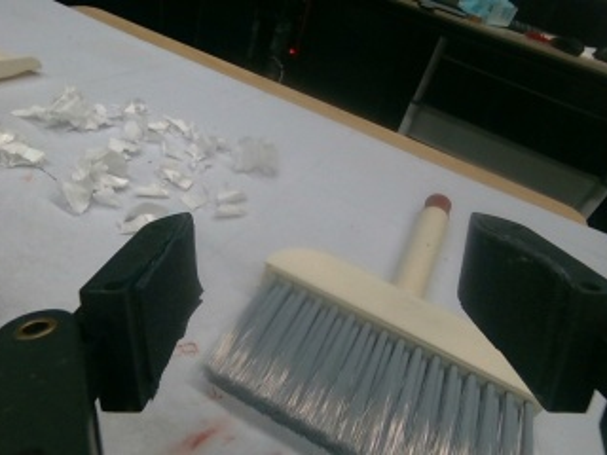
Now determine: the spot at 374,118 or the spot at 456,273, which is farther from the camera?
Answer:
The spot at 374,118
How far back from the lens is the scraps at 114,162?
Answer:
0.28 m
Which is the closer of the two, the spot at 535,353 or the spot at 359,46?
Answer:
The spot at 535,353
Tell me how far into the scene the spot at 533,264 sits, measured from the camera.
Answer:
0.08 m
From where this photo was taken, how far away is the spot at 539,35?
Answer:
1.16 m
